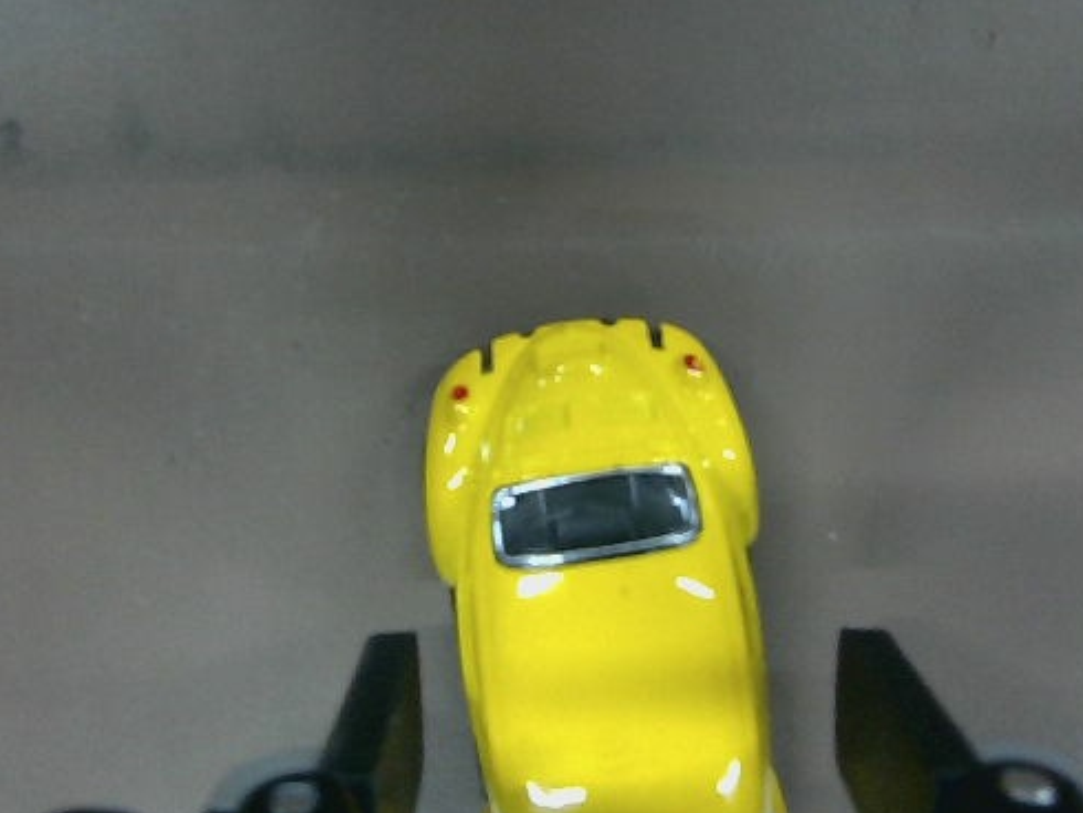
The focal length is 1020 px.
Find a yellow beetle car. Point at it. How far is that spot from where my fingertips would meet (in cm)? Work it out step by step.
Where the fingertips would meet: pixel (628, 688), depth ~ 16.0 cm
Yellow beetle car: pixel (593, 482), depth ~ 12.9 cm
Ahead = object depth - fingertip depth = 12.9 - 16.0 = -3.1 cm
Right of the fingertips ~ -0.6 cm
Down from the fingertips ~ -3.7 cm
Total distance = sqrt(ahead**2 + right**2 + down**2) = sqrt((-3.1)**2 + (-0.6)**2 + (-3.7)**2) = 4.9 cm
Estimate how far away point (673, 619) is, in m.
0.127
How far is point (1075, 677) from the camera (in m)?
0.169
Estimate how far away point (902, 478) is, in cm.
16.3
